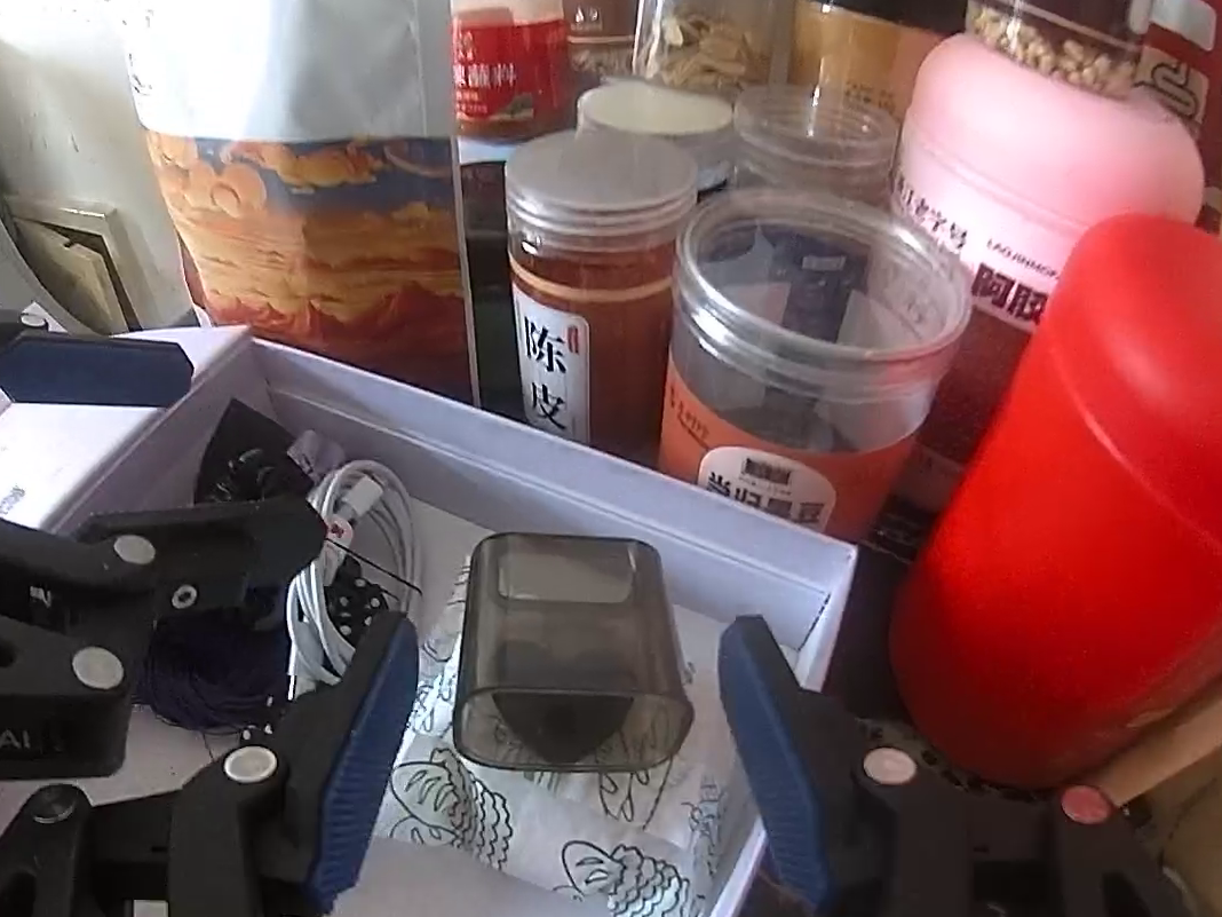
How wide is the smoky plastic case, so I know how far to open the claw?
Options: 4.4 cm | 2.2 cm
4.4 cm
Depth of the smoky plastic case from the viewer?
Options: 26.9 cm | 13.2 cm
13.2 cm
